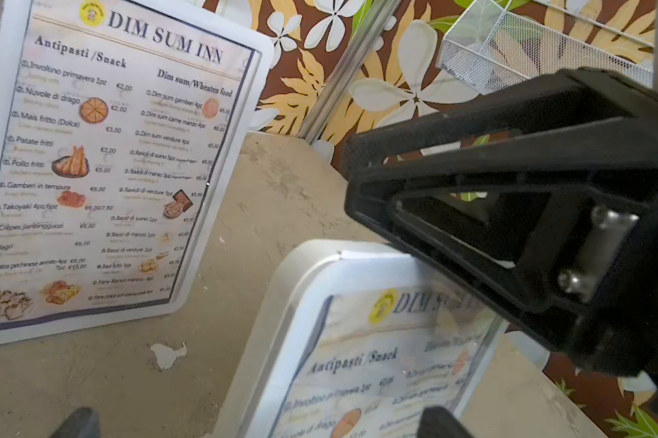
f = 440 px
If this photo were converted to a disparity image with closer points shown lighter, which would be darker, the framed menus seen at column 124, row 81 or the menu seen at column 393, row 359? the framed menus
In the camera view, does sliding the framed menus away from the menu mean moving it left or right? left
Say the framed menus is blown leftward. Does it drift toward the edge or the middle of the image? the edge
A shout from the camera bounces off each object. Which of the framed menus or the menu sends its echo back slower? the framed menus
